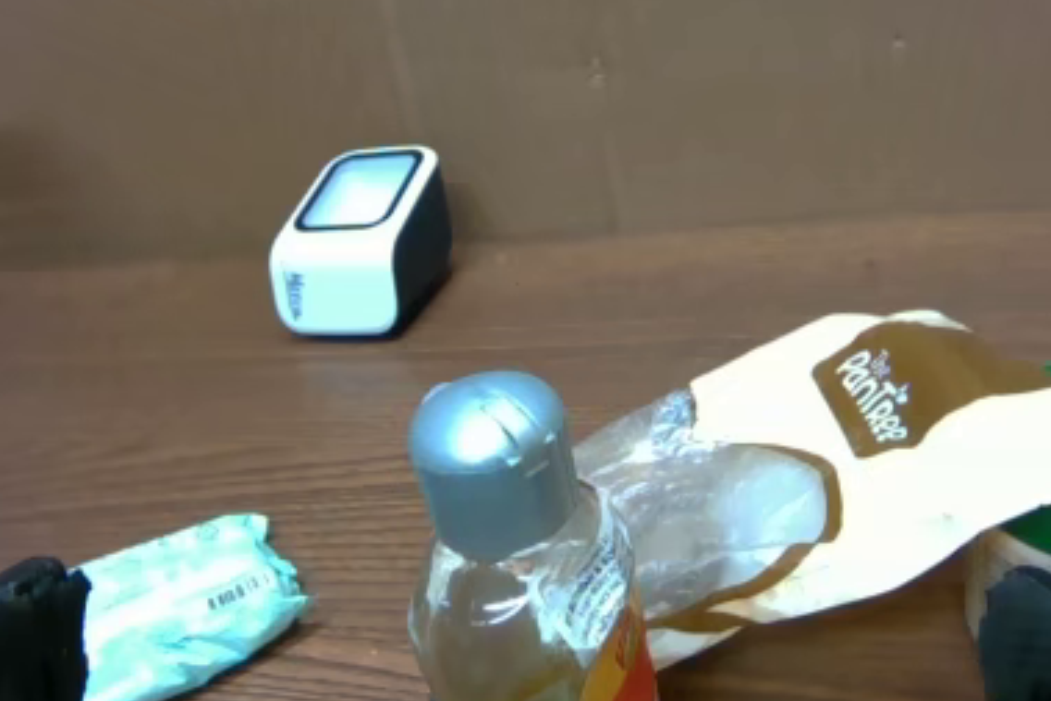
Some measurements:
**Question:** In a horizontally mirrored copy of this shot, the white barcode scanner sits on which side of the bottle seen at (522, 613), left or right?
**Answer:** Right

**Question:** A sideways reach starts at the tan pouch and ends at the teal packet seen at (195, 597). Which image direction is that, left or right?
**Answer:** Left

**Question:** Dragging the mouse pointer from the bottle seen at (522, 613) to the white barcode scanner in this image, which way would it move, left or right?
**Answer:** Left

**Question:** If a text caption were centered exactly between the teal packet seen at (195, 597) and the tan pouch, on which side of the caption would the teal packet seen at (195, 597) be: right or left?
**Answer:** Left

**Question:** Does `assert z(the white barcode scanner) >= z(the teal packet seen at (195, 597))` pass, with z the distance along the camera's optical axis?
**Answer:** Yes

